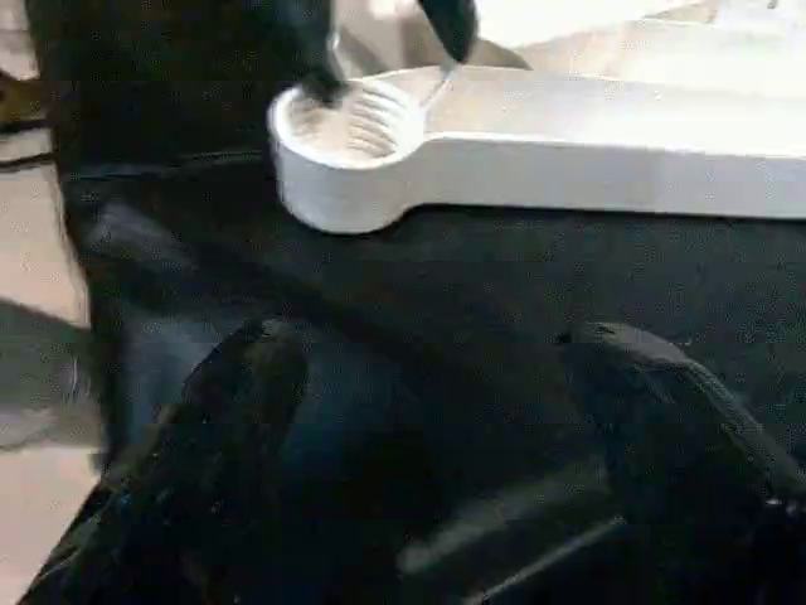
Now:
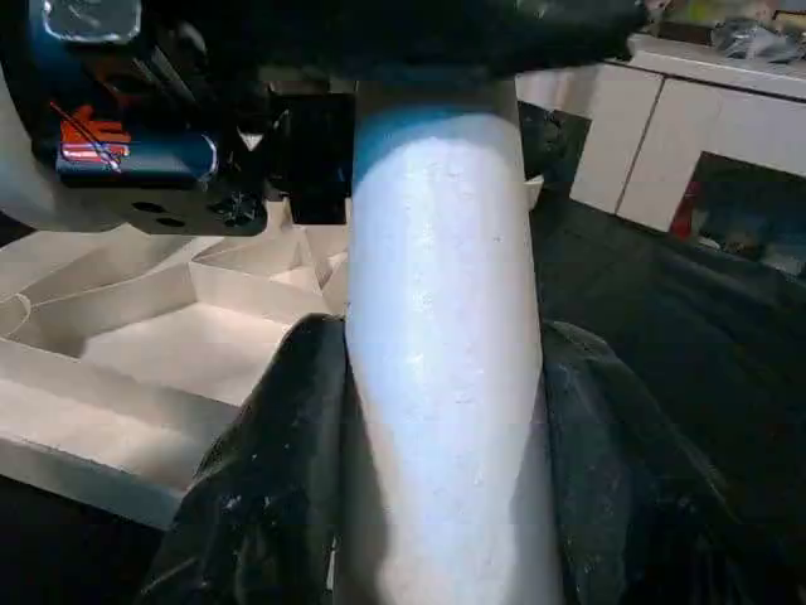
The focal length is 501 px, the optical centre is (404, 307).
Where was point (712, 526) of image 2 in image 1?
on the gripper
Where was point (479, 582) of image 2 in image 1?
out of view
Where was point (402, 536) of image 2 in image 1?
out of view
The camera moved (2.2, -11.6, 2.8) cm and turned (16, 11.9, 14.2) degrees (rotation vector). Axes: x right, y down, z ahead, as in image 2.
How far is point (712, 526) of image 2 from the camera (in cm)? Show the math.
Same point in image 1: it moves with the camera, so can't triangulate
Depth: about 6.0 cm
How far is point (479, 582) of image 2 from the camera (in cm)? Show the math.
Same point in image 1: out of view, so can't triangulate
Depth: about 8.2 cm
